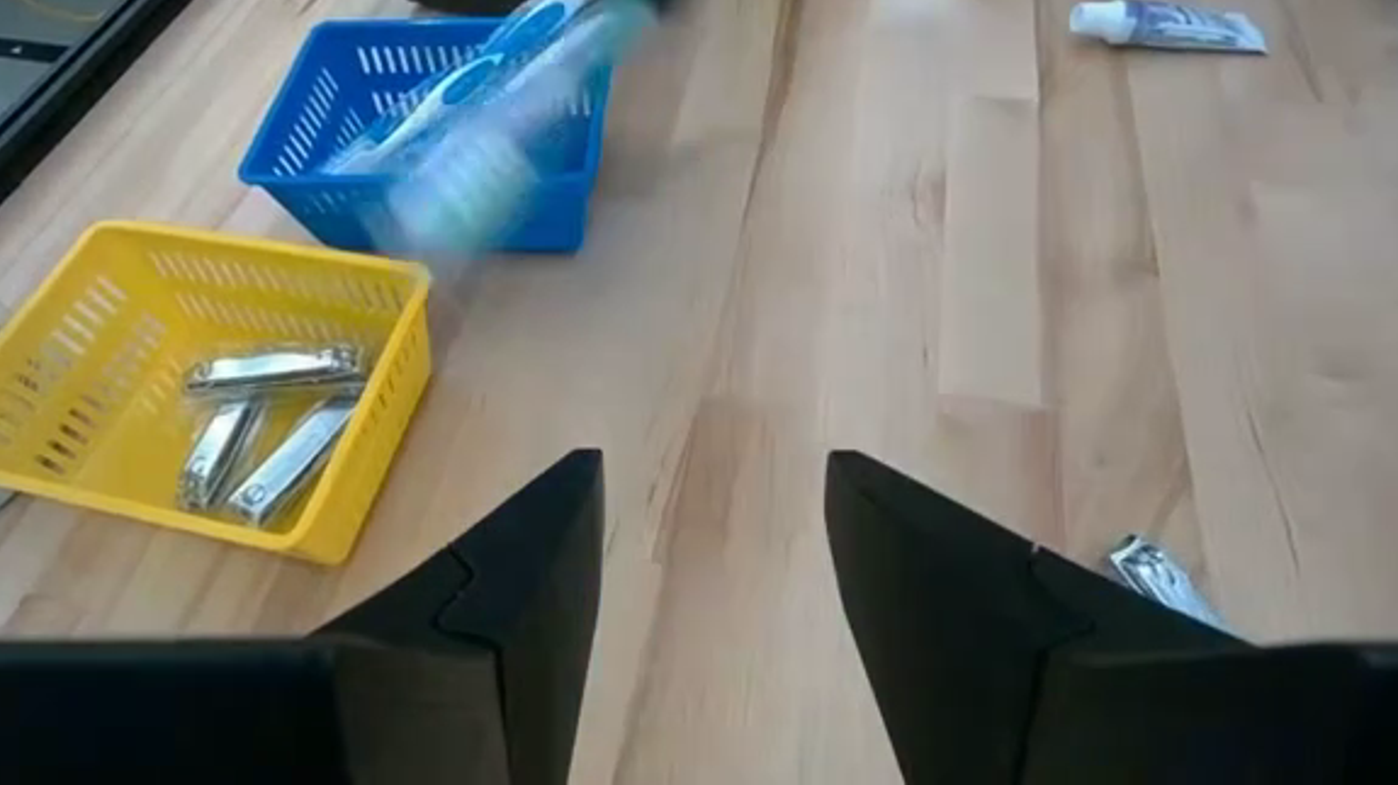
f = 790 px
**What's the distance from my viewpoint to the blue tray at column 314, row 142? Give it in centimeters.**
38.0 centimeters

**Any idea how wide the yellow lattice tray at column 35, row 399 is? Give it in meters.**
0.153 meters

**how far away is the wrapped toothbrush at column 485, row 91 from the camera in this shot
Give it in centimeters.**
35.8 centimeters

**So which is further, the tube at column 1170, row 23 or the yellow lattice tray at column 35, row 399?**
the tube

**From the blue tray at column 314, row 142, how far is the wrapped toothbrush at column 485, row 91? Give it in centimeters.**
9.2 centimeters

